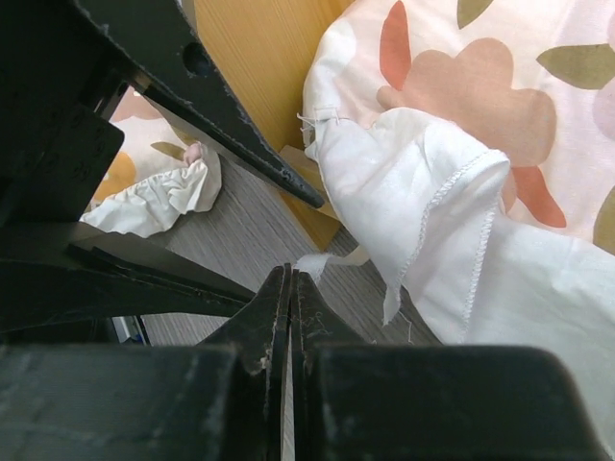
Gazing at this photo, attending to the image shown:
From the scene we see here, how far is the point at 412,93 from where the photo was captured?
0.189 m

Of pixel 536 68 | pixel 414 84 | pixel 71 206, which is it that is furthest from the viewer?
pixel 414 84

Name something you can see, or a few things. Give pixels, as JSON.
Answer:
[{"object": "thin white fabric strip", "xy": [318, 260]}]

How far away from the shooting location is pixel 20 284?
0.307ft

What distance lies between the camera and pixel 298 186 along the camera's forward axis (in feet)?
0.504

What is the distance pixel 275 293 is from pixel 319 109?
0.109 metres

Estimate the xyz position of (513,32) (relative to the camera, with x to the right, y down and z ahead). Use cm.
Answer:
(7.9, -7.7, 16.1)

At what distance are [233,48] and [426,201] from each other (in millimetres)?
114

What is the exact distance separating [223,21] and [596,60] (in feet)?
0.475

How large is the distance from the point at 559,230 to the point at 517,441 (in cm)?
15.9

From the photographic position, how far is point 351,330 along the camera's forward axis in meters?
0.089

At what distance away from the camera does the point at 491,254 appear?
161 mm

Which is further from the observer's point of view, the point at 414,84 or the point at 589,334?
the point at 414,84

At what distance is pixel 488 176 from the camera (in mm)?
116

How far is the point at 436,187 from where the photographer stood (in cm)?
12.9

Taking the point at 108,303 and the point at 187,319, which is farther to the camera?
the point at 187,319

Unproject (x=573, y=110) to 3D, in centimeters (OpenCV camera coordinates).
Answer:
(9.9, -4.5, 15.6)

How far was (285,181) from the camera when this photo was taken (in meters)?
0.149
